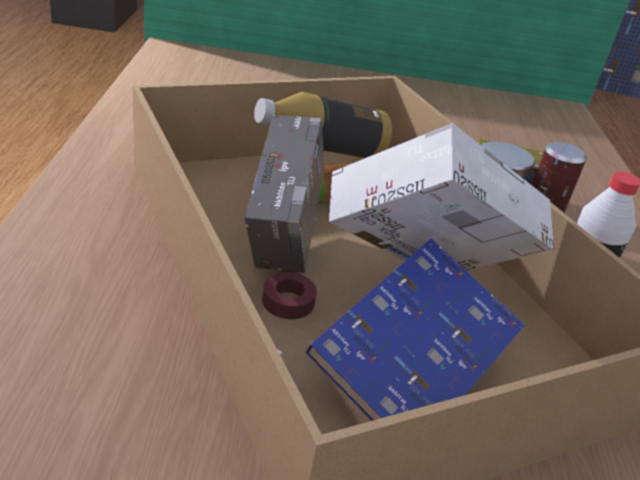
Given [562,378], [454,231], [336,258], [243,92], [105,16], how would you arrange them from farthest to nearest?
1. [105,16]
2. [243,92]
3. [336,258]
4. [454,231]
5. [562,378]

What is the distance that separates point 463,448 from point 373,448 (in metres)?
0.098

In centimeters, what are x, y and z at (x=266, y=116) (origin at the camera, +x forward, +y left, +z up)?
(82.2, 6.5, 15.0)

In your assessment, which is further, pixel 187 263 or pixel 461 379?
pixel 187 263

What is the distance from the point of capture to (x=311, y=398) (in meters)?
0.643

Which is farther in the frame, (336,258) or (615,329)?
(336,258)

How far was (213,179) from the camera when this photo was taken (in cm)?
94.7

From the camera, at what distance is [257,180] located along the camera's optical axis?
754mm

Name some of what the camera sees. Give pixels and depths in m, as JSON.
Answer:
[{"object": "book", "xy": [415, 337], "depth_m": 0.644}]

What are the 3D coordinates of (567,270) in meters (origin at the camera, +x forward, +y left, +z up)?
(0.763, -0.279, -0.034)

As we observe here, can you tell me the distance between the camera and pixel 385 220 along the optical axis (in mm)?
693

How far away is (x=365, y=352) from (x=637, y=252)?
1.734 feet

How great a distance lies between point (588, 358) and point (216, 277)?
0.420 meters

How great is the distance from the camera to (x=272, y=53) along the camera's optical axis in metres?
1.383

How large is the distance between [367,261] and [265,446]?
0.329 m

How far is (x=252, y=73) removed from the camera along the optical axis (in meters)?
1.293

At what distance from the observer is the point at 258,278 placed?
30.74 inches

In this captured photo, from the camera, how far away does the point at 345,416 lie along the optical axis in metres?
0.631
